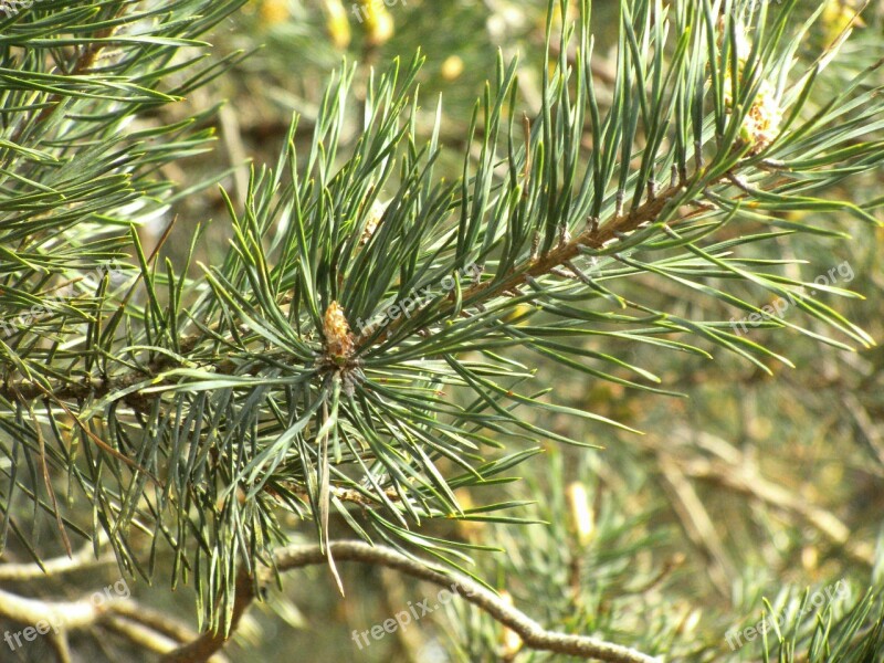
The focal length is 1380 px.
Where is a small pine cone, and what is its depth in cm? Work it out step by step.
Position in the image: (763, 118)
Edge pixels: (756, 151), (769, 83)
Size in pixels = sqrt((769 - 756)**2 + (151 - 83)**2) = 69 px
Physical size ~ 1.5 cm
Depth = focal length * physical size / size in pixels = 1380 * 1.5 / 69 = 30.0 cm
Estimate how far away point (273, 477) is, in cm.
34.0
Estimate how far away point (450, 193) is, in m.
0.31
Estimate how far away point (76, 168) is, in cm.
35.2
